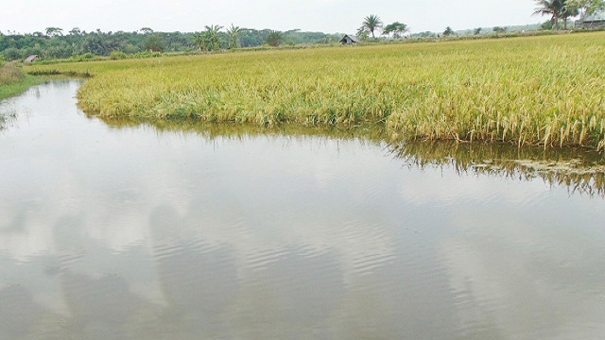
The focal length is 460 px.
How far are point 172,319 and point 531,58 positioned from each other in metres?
14.0

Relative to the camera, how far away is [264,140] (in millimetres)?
8094

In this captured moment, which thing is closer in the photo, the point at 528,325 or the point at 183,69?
the point at 528,325

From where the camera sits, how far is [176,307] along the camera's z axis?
9.30 feet

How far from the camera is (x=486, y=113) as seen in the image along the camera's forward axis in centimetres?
673

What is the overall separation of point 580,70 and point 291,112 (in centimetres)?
578

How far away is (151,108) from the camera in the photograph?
11.5 m

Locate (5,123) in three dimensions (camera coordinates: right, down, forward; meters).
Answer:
(-6.97, -1.10, 10.87)

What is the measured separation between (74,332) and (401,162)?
4495 millimetres

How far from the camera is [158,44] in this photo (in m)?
73.0

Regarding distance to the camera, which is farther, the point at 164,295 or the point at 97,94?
the point at 97,94

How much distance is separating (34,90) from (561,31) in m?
46.5

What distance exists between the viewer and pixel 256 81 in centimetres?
1192

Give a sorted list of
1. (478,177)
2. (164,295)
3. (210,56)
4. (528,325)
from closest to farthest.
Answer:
(528,325) < (164,295) < (478,177) < (210,56)

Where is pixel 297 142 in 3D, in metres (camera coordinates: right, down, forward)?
(-0.09, -0.47, 7.79)

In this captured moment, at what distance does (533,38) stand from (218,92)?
106 ft

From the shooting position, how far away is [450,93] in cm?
771

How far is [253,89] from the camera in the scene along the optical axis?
10.7 metres

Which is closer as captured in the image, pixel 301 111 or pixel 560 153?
pixel 560 153

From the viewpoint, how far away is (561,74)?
8.76m

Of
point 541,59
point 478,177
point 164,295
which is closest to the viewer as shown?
point 164,295

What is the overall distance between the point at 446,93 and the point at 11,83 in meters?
21.9

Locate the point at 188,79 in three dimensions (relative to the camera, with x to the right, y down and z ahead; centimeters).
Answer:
(-335, -266, 1364)
